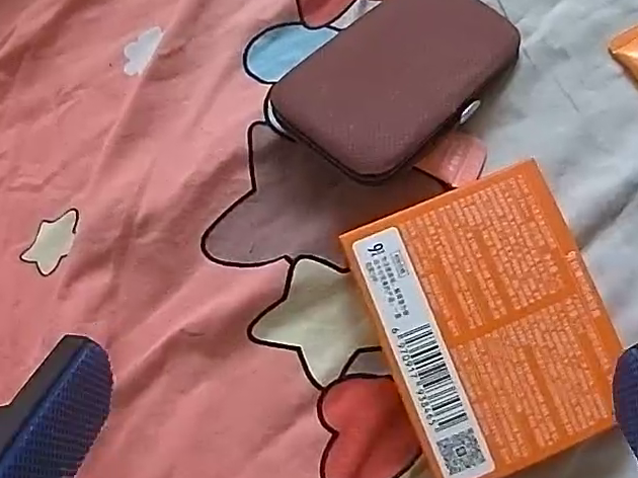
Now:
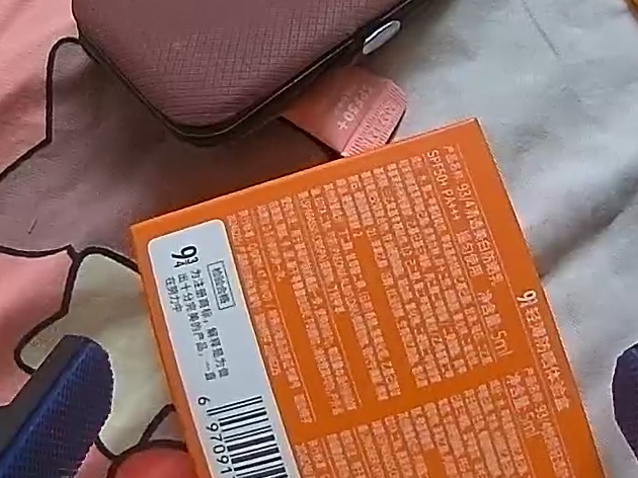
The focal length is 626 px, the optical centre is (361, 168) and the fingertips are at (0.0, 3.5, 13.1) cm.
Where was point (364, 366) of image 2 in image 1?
[485, 300]
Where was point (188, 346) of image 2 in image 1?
[383, 300]
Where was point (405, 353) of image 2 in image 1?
[507, 291]
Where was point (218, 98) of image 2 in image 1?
[382, 157]
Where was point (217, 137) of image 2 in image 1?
[383, 180]
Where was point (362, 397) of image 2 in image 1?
[485, 318]
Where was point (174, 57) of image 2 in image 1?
[351, 133]
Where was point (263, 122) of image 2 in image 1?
[405, 169]
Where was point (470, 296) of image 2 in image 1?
[539, 257]
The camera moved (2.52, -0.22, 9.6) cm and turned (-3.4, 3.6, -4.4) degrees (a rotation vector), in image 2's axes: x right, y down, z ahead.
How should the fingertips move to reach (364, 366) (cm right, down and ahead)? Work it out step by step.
Same point in image 1: (485, 300)
Lens distortion: small
With the camera's turn undone = (485, 300) rotated by (3.4, -3.6, 4.4) degrees = (435, 268)
Disparity in y = 268 - 366 = -98 px
Pixels from centre = 268 - 168 = 100 px
Depth = (focal length · move down - pixels from centre · move ahead) / disparity = (626 · (-0.22) - 100 · 9.6) / (-98) = (-137.72 - 960) / (-98) = -1097.72 / (-98) = 11.2 cm
Right of the camera ≈ 0.1 cm
Down from the camera ≈ 3.7 cm
Offset = (right, down, depth) - fingertips = (0.1, 3.7, 11.2) - (0.0, 3.5, 13.1) = (0.1, 0.2, -1.9) cm
Between the fingers? yes
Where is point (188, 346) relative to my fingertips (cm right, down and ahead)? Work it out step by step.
Same point in image 1: (383, 300)
Lens distortion: large, but it mostly cancels out here
With the camera's turn undone = (383, 300) rotated by (3.4, -3.6, 4.4) degrees = (335, 261)
Disparity in x = 335 - 188 = 147 px
Pixels from centre = 335 - 361 = -26 px
Depth = (focal length · move right - pixels from centre · move ahead) / disparity = (626 · 2.52 - (-26) · 9.6) / 147 = (1577.52 - (-249.6)) / 147 = 1827.12 / 147 = 12.4 cm
Right of the camera ≈ -3.6 cm
Down from the camera ≈ 3.7 cm
Offset = (right, down, depth) - fingertips = (-3.6, 3.7, 12.4) - (0.0, 3.5, 13.1) = (-3.6, 0.2, -0.7) cm
Between the fingers? maybe
